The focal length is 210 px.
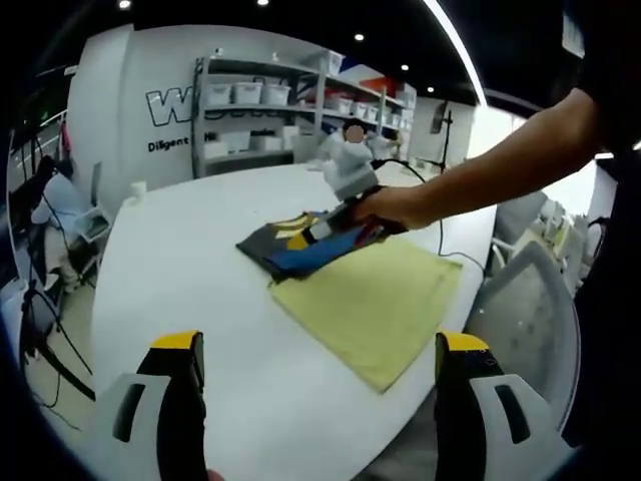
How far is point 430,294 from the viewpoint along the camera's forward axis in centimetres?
35.1

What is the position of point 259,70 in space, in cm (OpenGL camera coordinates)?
(-80.1, 209.1, -192.7)

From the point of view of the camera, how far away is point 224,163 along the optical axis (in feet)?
7.659

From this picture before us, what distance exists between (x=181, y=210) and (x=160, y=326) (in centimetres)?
47.1

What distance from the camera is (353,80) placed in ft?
10.776

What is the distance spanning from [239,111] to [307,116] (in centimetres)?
112.5

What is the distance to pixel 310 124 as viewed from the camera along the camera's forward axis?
307.4 centimetres

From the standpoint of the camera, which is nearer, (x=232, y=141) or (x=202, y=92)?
(x=202, y=92)

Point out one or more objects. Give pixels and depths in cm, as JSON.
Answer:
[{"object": "yellow template", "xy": [374, 296], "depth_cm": 34.3}]

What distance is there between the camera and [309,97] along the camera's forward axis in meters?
2.705

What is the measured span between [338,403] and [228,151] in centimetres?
248.5

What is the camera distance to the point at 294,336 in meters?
0.262

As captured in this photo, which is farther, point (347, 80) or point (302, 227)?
point (347, 80)

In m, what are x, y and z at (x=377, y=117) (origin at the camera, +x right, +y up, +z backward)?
(0.939, 2.183, -3.286)

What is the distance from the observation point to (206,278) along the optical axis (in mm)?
338

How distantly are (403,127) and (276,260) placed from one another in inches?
186.75

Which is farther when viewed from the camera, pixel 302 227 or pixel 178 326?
pixel 302 227

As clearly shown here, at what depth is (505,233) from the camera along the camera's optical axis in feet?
2.812
